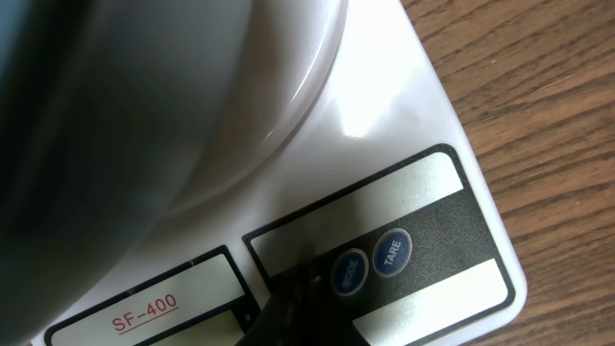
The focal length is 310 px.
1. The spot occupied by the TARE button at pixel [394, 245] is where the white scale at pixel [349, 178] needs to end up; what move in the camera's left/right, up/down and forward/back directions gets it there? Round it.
1 cm to the right, 2 cm down, 0 cm forward.
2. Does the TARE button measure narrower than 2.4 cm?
Yes.
